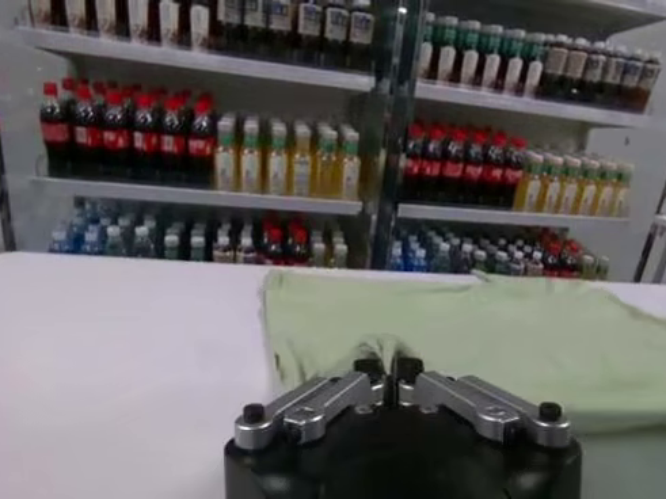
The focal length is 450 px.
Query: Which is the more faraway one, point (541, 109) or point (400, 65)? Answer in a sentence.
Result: Out of point (541, 109) and point (400, 65), the one further from the camera is point (541, 109).
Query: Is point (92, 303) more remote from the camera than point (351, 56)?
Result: No
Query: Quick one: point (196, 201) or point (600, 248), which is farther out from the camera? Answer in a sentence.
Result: Out of point (600, 248) and point (196, 201), the one further from the camera is point (600, 248).
